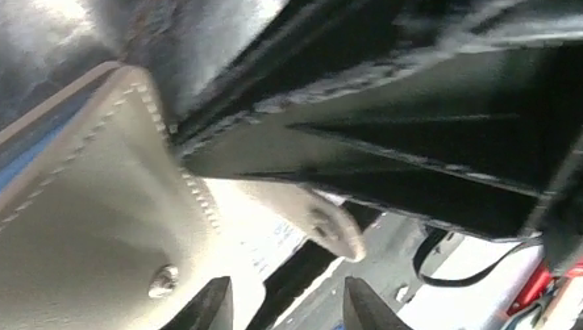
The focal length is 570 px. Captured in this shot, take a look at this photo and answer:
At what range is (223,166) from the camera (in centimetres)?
13.1

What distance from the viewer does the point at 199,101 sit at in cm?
12.7

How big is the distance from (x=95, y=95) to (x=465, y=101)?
7.0cm

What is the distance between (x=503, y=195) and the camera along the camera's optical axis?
0.119 metres

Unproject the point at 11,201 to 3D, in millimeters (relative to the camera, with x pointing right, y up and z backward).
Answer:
(-50, -7, -102)

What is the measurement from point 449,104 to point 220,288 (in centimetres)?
6.5

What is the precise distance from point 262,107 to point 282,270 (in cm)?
13.8

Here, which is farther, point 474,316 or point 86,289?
point 474,316

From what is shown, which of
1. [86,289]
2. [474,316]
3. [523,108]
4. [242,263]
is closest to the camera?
[523,108]

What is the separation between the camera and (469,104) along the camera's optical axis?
10.3cm

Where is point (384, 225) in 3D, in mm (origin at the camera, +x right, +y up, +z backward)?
(43, -28, -264)

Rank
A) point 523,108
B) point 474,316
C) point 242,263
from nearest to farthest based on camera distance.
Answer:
point 523,108
point 242,263
point 474,316

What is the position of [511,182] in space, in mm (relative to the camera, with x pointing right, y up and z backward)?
(39, -3, -102)

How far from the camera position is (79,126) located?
109 mm

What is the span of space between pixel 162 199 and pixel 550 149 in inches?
3.31

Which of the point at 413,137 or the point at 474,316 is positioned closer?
the point at 413,137

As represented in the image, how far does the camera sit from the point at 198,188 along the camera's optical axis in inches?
5.65

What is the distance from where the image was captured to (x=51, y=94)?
116 millimetres

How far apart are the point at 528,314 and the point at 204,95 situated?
1.947 ft

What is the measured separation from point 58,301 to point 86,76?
0.048 meters

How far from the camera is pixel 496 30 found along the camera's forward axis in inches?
2.67

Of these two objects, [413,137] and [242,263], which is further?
[242,263]

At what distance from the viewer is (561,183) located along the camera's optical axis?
3.69 inches
